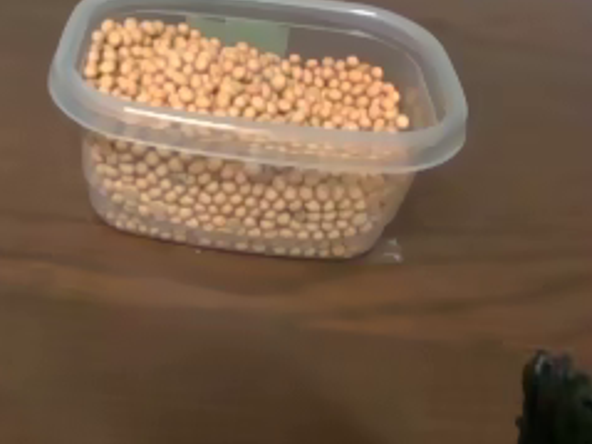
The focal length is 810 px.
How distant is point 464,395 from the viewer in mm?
314

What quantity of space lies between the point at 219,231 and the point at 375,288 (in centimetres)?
6.8

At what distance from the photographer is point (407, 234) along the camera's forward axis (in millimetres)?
381

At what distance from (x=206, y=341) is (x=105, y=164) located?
0.08 metres

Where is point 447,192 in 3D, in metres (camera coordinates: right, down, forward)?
(0.069, -0.015, 0.412)

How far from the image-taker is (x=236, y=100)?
0.33 metres

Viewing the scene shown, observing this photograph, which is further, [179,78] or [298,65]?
[298,65]

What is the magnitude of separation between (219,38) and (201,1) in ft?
0.06

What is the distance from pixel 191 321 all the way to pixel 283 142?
7.8 centimetres

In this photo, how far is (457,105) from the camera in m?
0.32

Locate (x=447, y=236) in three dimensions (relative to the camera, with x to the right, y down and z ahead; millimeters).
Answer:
(64, 6, 385)

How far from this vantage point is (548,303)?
1.191 feet

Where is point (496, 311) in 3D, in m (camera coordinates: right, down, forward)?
(0.077, 0.035, 0.353)

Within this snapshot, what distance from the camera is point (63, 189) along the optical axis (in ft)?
1.16

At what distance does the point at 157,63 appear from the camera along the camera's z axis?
0.34 meters

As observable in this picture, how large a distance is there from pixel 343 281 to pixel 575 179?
0.16m

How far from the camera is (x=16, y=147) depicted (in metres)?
0.37

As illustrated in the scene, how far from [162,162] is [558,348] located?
0.17 meters

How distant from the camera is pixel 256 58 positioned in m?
0.37
